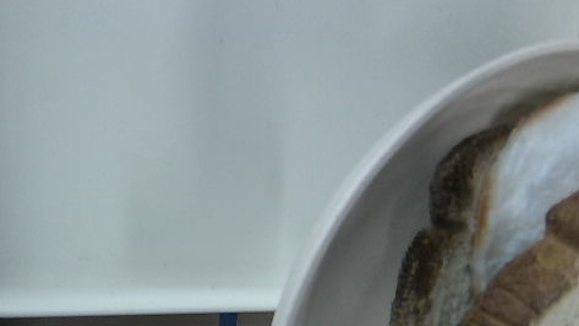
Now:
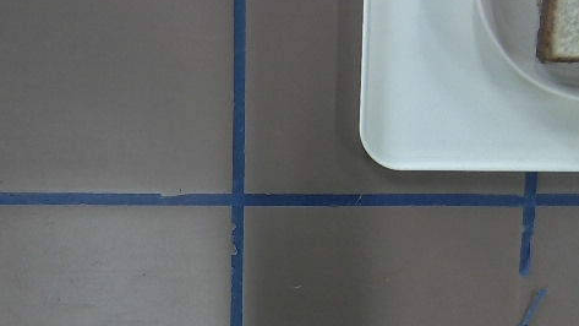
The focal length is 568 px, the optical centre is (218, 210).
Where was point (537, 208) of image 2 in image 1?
out of view
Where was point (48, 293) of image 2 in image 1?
out of view
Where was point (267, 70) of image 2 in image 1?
out of view
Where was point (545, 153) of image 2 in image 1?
[253, 277]
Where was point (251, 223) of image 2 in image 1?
out of view
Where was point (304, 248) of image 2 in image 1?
out of view
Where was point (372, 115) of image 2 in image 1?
out of view
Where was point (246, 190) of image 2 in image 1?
out of view
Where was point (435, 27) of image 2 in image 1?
[76, 54]
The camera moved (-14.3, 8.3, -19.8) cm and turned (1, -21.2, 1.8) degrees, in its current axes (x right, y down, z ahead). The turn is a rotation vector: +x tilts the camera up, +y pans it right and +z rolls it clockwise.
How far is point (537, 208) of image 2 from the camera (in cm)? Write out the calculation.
Match in image 1: out of view, so can't triangulate
Depth by eye: about 46.8 cm
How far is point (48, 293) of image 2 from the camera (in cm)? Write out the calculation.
Match in image 1: out of view, so can't triangulate
Depth by eye: about 48.5 cm
